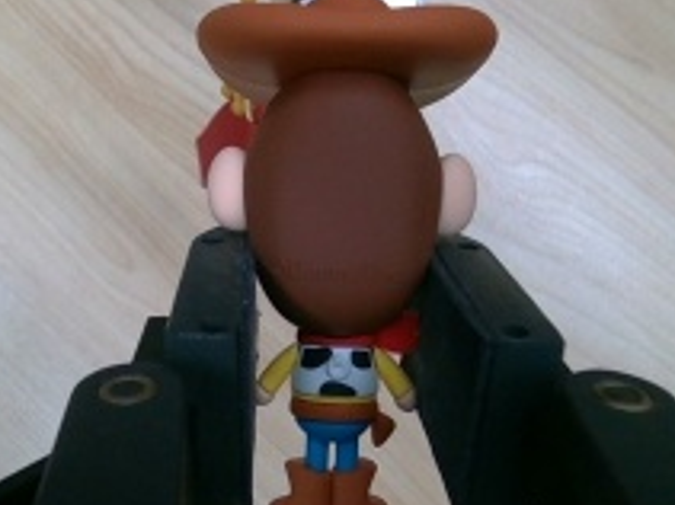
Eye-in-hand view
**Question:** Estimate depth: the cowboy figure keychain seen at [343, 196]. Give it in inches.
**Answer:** That's 3.5 in.

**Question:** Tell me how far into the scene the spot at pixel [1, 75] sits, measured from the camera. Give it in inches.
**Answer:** Depth: 11.7 in.

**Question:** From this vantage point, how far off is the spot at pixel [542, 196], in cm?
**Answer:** Estimated at 32.6 cm.

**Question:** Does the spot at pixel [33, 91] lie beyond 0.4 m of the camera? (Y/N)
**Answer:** N

